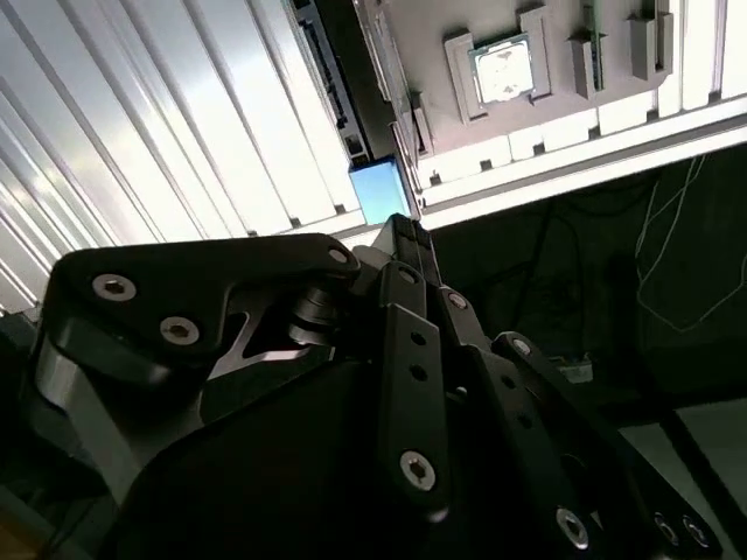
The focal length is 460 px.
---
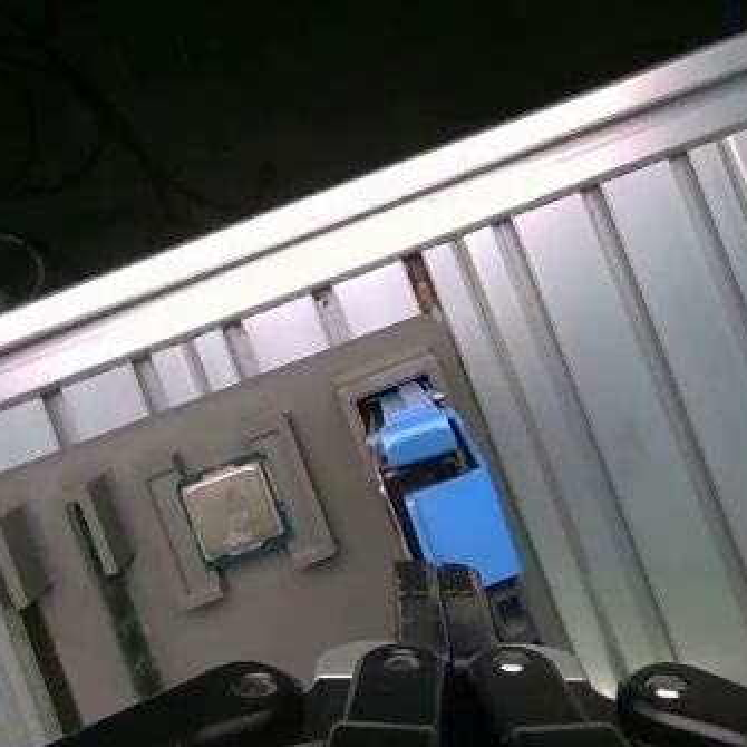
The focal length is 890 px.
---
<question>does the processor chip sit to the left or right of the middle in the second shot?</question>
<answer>left</answer>
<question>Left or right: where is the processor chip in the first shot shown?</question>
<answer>right</answer>
